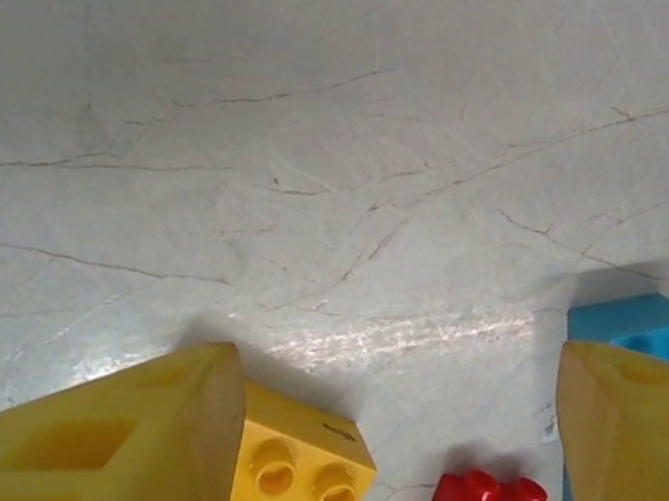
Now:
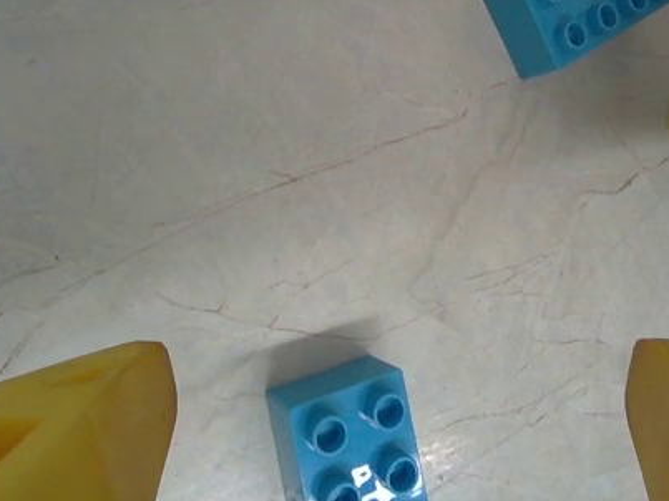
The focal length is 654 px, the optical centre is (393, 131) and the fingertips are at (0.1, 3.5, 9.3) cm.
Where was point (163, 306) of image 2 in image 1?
[502, 221]
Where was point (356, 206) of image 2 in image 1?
out of view
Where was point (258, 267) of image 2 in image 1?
[584, 198]
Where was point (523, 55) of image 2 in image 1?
out of view
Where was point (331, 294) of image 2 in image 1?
[638, 232]
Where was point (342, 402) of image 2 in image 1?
[656, 339]
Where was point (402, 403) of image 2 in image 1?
out of view
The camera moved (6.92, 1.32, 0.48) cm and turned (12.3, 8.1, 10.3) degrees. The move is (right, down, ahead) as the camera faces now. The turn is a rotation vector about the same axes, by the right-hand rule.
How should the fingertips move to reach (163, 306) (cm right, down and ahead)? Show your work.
Match in image 1: (502, 221)
Lens distortion: small
Without the rotation = (502, 221) rotated by (-12.3, -8.1, -10.3) degrees = (440, 354)
Shift in x = 440 - 163 = 277 px
Pixels from centre = 440 - 393 = 47 px
Depth = (focal length * move right - pixels from centre * move ahead) / shift = (654 * 6.92 - 47 * 0.48) / 277 = (4525.68 - 22.56) / 277 = 4503.12 / 277 = 16.3 cm
Right of the camera = (x - centre x) * depth / focal length = (163 - 393) * 16.3 / 654 = -5.7 cm
Down from the camera = (y - centre y) * depth / focal length = (306 - 131) * 16.3 / 654 = 4.4 cm
Offset = (right, down, depth) - fingertips = (-5.7, 4.4, 16.3) - (0.1, 3.5, 9.3) = (-5.8, 0.9, 7.0) cm
If I closed now, would that point be between the fingertips? no
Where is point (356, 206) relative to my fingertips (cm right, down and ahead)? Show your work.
Match in image 1: out of view, so can't triangulate
Depth: about 18.8 cm
Right of the camera = (x - centre x) * depth / focal length = (356 - 393) * 18.8 / 654 = -1.1 cm
Down from the camera = (y - centre y) * depth / focal length = (206 - 131) * 18.8 / 654 = 2.2 cm
Offset = (right, down, depth) - fingertips = (-1.1, 2.2, 18.8) - (0.1, 3.5, 9.3) = (-1.2, -1.3, 9.5) cm
If I closed now, would that point be between the fingertips? no
